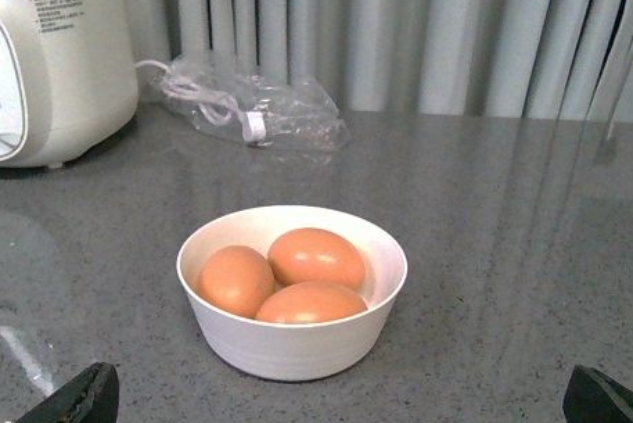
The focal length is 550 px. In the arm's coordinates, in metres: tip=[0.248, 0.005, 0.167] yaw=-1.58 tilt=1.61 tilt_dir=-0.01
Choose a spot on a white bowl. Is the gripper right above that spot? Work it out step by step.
White bowl: pixel (294, 336)
Where the gripper would land: below the image
Offset right in the image ≈ -0.008 m
Offset up in the image ≈ 0.119 m
Image right, in the arm's axes = (cos(yaw), sin(yaw)) = (cos(-1.58), sin(-1.58)) = (-0.009, -1.000)
Image up, in the arm's axes = (-sin(yaw), cos(yaw)) = (1.000, -0.009)
Move = offset right × image right + offset up × image up = -0.008 × (-0.009, -1.000) + 0.119 × (1.000, -0.009) = (0.119, 0.007) m
Goal = tip + move = (0.248, 0.005) + (0.119, 0.007) = (0.367, 0.012) m
Distance to move = √(0.119² + 0.007²) = 0.119 m
Lined up (within 0.02 m)? 0.119 ≥ 0.02, so no
